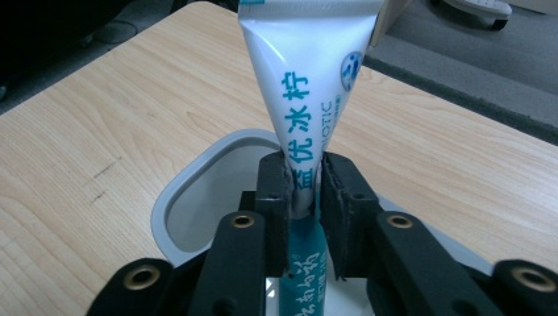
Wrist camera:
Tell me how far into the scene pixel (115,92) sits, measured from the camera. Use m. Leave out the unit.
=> 0.326
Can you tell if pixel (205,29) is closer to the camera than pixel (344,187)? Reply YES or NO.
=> NO
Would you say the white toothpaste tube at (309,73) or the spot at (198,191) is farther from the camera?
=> spot at (198,191)
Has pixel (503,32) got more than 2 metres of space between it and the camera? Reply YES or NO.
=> NO
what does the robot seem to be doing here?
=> picking up or placing a tube
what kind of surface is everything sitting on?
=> it's a light wood-grain tabletop.
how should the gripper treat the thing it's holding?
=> grip gently, don't squeeze it hard
